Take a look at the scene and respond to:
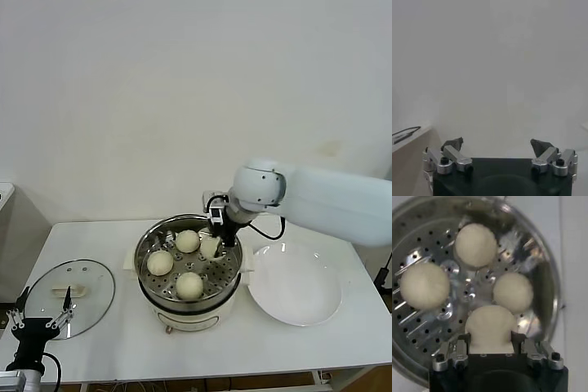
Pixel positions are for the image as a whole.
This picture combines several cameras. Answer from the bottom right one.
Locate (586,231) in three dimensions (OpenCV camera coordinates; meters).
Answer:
(0.312, -0.203, 0.577)

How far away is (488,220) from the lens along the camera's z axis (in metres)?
0.328

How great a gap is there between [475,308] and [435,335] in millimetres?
83

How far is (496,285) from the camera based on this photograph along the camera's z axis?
0.323 metres

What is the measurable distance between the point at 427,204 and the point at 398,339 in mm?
210

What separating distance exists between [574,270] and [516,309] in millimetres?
354

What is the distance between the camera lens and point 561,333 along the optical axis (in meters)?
0.540

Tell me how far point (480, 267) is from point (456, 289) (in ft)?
0.194

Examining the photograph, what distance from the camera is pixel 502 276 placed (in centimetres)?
32.7

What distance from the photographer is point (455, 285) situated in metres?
0.315

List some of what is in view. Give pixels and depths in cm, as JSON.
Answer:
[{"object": "tray", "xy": [418, 318], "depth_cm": 28.4}]

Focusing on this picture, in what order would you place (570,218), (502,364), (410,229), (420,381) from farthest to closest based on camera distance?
1. (570,218)
2. (410,229)
3. (420,381)
4. (502,364)

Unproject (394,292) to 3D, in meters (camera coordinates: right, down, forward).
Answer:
(-0.155, -0.002, 0.279)

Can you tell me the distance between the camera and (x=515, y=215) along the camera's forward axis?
296 millimetres

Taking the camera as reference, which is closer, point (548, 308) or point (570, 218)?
point (548, 308)

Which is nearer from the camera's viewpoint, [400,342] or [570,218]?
[400,342]

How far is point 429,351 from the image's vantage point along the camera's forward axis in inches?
10.97

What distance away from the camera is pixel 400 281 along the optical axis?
0.859ft
